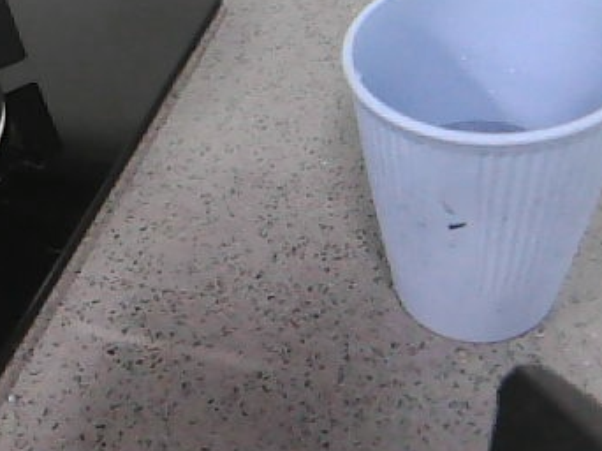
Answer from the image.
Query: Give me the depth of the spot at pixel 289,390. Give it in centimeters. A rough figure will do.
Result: I'd say 30 centimeters.
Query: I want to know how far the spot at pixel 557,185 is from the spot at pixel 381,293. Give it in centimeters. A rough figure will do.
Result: About 10 centimeters, straight-line.
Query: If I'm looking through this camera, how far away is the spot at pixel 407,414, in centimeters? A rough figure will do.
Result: Approximately 30 centimeters.
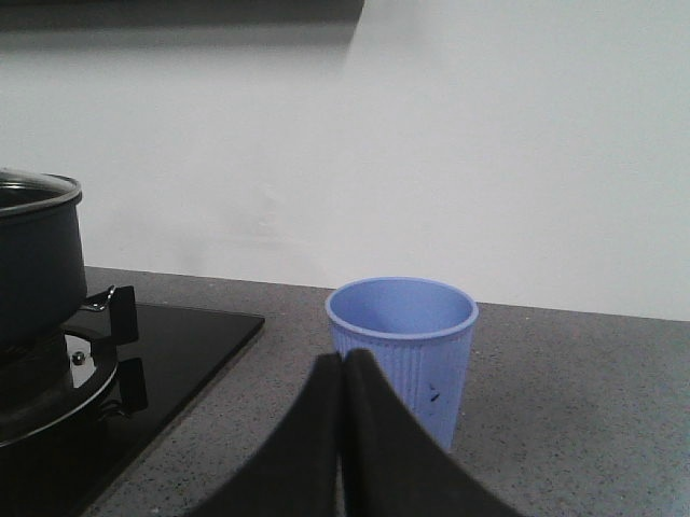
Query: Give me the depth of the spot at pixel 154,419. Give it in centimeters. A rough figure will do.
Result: I'd say 36 centimeters.
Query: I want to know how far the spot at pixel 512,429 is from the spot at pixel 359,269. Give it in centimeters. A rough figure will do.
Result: About 27 centimeters, straight-line.
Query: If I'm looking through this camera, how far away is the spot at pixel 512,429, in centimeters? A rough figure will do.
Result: Approximately 36 centimeters.
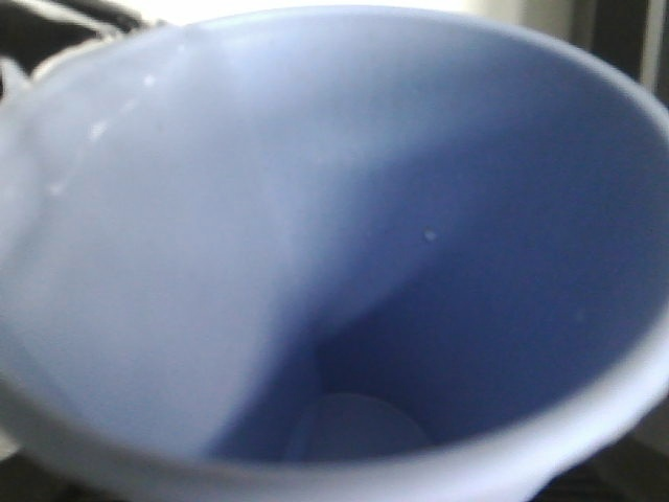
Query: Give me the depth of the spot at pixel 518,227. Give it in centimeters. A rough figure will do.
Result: I'd say 10 centimeters.
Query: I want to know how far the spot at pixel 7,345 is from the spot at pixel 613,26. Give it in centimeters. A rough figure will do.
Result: About 27 centimeters, straight-line.
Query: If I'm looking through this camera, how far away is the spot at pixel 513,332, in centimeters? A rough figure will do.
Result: Approximately 10 centimeters.
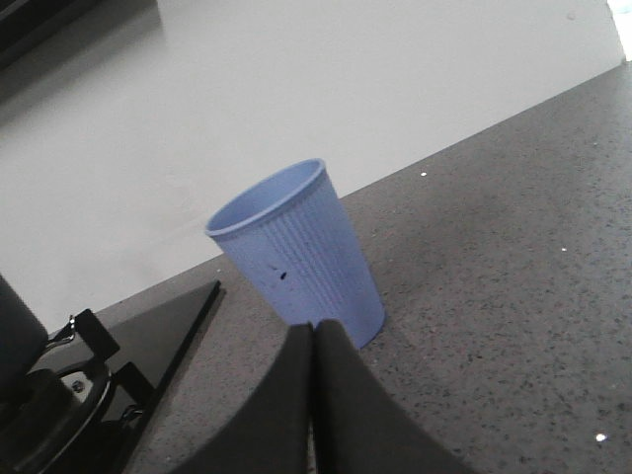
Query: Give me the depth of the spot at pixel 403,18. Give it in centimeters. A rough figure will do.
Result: I'd say 50 centimeters.
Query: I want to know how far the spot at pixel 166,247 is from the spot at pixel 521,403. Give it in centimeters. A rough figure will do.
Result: About 51 centimeters, straight-line.
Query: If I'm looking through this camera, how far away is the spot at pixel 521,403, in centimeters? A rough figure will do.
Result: Approximately 21 centimeters.
